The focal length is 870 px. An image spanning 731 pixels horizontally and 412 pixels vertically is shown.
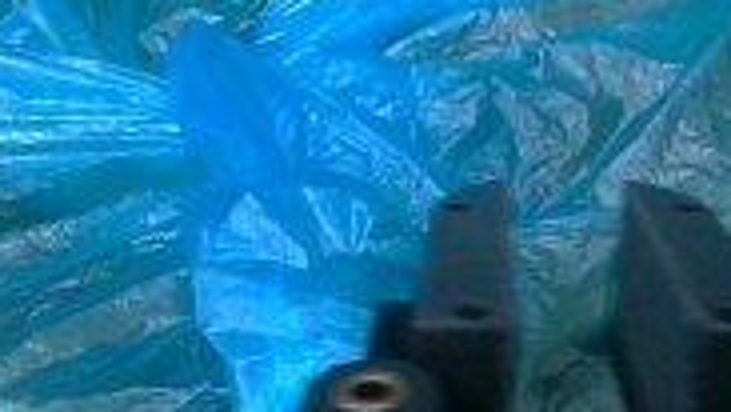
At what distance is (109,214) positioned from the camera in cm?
15.3

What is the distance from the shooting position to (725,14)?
150 millimetres

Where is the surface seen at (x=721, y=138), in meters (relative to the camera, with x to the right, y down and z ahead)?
(0.053, -0.010, 0.124)

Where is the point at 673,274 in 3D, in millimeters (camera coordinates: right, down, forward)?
(30, 7, 80)

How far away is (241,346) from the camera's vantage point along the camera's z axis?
0.342 ft

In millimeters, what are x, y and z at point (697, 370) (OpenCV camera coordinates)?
(29, 14, 72)

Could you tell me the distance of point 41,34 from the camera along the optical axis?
0.201 metres

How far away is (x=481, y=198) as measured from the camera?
3.99 inches

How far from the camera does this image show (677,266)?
81mm

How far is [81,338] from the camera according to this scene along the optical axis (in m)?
0.130

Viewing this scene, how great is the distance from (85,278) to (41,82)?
54 mm

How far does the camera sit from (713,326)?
0.235ft

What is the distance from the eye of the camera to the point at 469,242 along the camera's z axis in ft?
0.297
